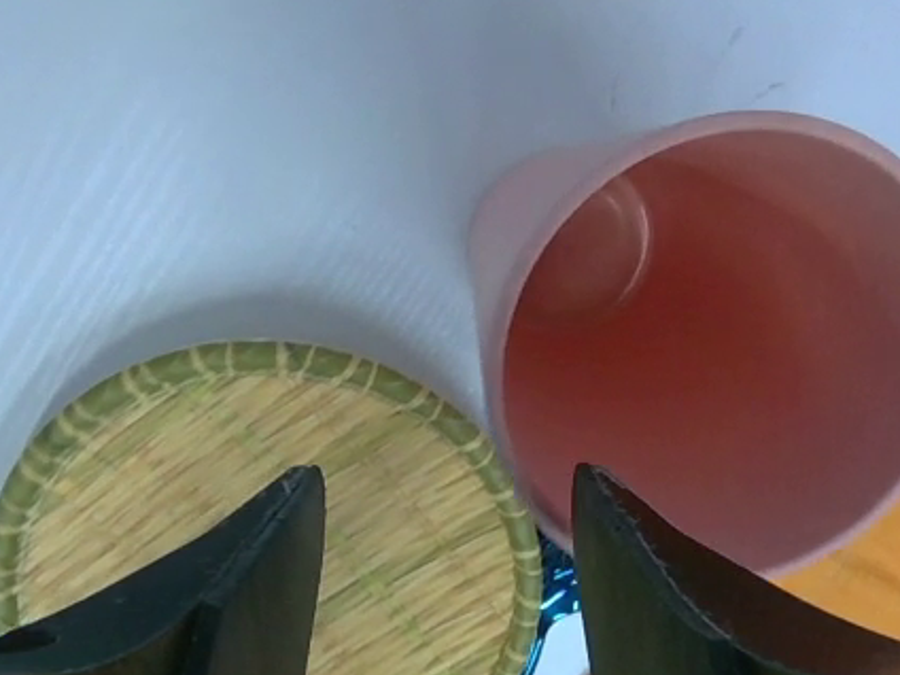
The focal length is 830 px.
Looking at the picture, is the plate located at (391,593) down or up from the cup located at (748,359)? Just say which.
Down.

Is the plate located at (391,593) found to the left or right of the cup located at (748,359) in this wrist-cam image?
Left.

